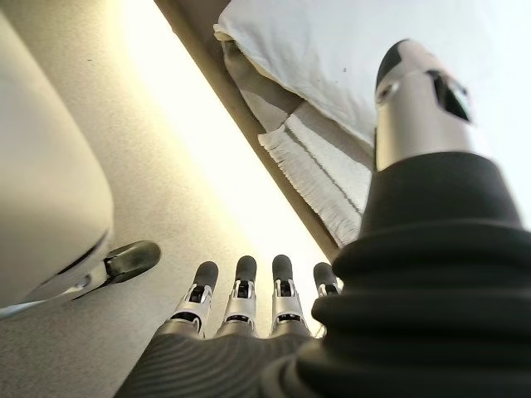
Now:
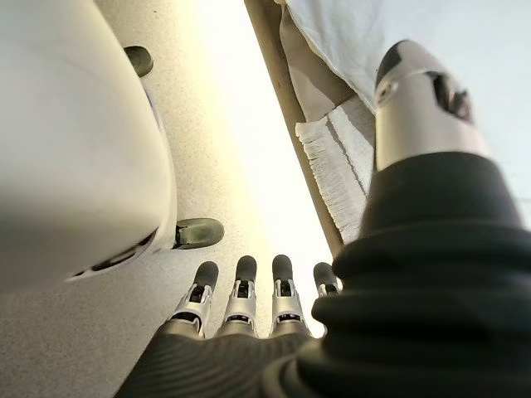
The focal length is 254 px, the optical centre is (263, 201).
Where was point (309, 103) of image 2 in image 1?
[266, 117]
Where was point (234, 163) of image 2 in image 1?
[204, 185]
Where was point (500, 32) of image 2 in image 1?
[397, 41]
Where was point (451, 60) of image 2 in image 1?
[371, 64]
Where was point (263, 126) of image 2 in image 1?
[221, 146]
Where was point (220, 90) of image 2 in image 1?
[173, 122]
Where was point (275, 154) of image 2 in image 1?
[239, 169]
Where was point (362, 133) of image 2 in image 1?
[315, 132]
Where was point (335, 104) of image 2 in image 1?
[288, 113]
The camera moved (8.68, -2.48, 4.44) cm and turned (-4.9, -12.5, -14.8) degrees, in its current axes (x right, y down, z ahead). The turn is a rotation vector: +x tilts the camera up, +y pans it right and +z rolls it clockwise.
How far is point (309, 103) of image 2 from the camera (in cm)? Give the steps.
In image 1: (266, 117)
Lens distortion: small
With the camera's turn undone = (266, 117) rotated by (4.9, 12.5, 14.8) degrees = (349, 100)
Shift in x = 349 - 309 = 40 px
Pixels from centre = 349 - 263 = 86 px
Depth = (focal length * move right - pixels from centre * move ahead) / shift = (254 * 8.68 - 86 * 4.44) / 40 = (2204.72 - 381.84) / 40 = 1822.88 / 40 = 45.6 cm
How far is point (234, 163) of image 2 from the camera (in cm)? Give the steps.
In image 1: (204, 185)
Lens distortion: small
With the camera's turn undone = (204, 185) rotated by (4.9, 12.5, 14.8) degrees = (268, 156)
Shift in x = 268 - 234 = 34 px
Pixels from centre = 268 - 263 = 5 px
Depth = (focal length * move right - pixels from centre * move ahead) / shift = (254 * 8.68 - 5 * 4.44) / 34 = (2204.72 - 22.2) / 34 = 2182.52 / 34 = 64.2 cm
